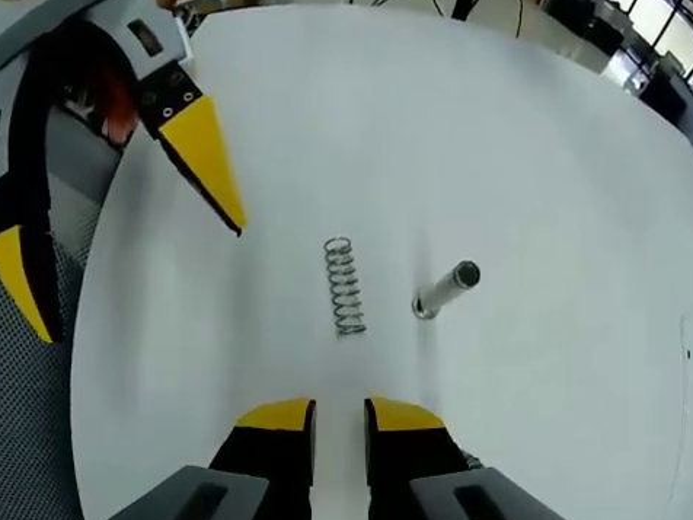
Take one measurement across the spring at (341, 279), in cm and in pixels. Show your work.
True size ≈ 5.6 cm
Opposite edges: (335, 238), (351, 334)
Apparent size = √((351 - 335)² + (334 - 238)²) = 97 px
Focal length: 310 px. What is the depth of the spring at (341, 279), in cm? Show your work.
Distance from the camera = focal length × true size / apparent size = 310 × 5.6 / 97 = 17.9 cm
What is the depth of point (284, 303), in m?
0.166
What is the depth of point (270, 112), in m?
0.219
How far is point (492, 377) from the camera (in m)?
0.153
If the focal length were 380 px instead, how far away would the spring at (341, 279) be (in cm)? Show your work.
Distance from the camera = focal length × true size / apparent size = 380 × 5.6 / 97 = 21.9 cm
